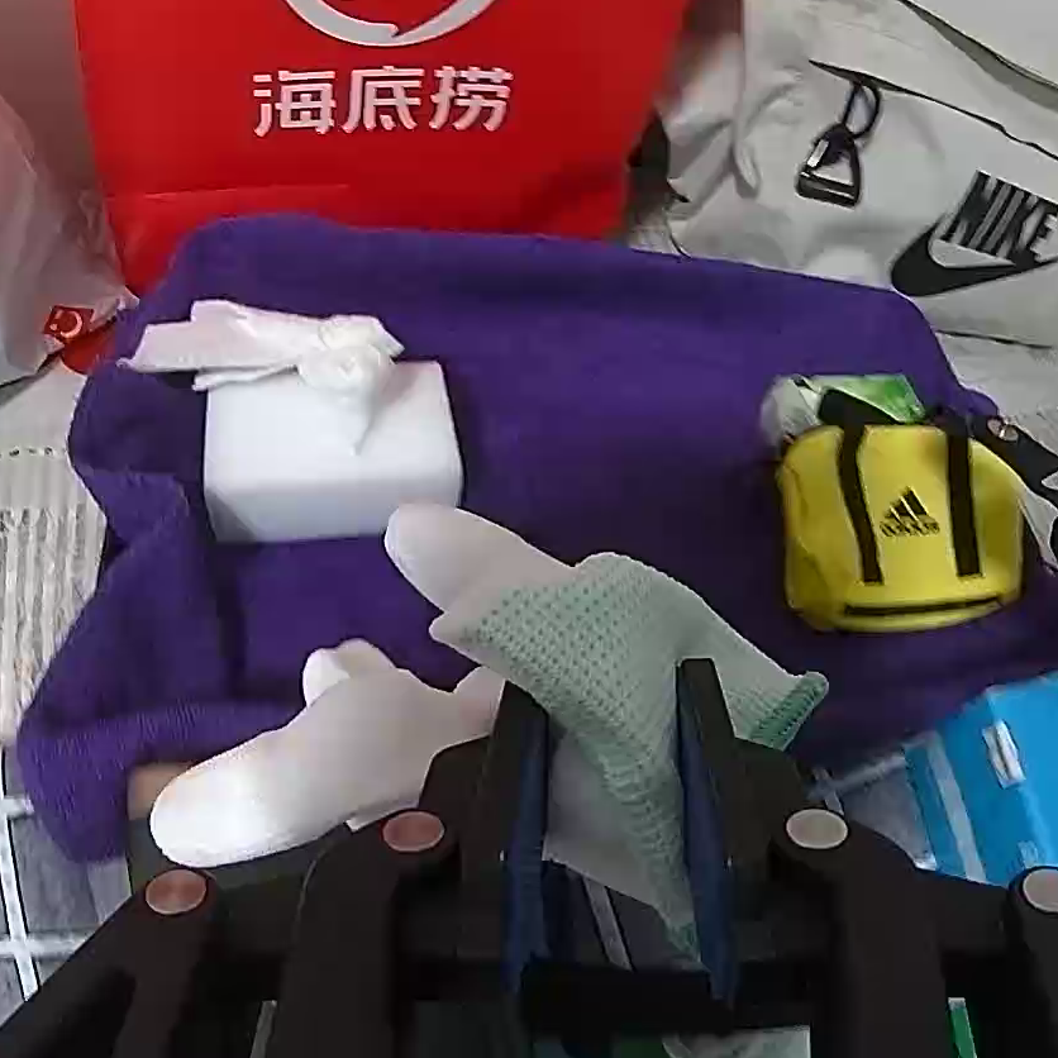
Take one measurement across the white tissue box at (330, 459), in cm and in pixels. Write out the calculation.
Actual size ~ 4.4 cm
Edges: (324, 397), (338, 535)
Size in the image = sqrt((338 - 324)**2 + (535 - 397)**2) = 139 px
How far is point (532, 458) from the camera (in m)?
0.281
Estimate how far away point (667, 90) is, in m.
0.332
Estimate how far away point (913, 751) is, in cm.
24.6
